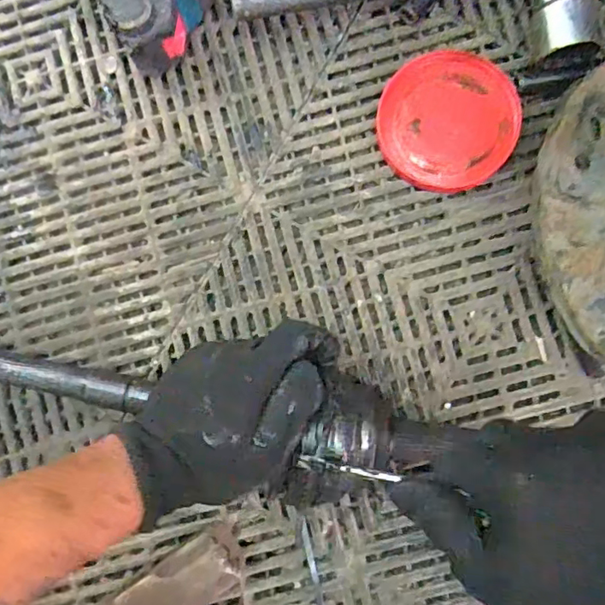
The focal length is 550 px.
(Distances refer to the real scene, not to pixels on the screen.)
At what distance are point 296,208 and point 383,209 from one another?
0.067m

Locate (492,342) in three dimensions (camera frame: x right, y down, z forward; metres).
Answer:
(0.139, 0.029, 0.406)

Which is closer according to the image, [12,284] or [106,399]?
[106,399]

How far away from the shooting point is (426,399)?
1.343 ft

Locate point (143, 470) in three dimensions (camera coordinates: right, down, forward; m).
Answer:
(-0.087, 0.092, 0.304)

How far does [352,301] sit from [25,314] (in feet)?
0.835

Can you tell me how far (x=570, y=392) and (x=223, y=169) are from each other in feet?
1.010

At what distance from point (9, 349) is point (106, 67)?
0.232 m

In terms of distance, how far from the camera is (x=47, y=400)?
43.0 cm

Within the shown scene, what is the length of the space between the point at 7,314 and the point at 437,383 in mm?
336

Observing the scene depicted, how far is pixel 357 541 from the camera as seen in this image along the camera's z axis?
40.6 cm

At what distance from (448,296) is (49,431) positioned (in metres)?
0.323

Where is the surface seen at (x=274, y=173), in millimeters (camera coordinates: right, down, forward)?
(-21, -100, 428)

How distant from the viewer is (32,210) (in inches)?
17.15

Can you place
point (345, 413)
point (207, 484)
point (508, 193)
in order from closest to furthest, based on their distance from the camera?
point (207, 484) < point (345, 413) < point (508, 193)

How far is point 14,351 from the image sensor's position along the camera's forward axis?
43.1 cm

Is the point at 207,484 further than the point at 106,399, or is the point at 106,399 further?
the point at 106,399

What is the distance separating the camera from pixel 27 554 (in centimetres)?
25.3

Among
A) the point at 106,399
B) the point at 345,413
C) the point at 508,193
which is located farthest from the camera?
the point at 508,193

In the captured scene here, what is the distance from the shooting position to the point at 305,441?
0.323 meters

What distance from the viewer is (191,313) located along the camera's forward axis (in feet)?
1.396

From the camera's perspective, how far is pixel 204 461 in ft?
0.991

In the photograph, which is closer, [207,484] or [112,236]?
[207,484]
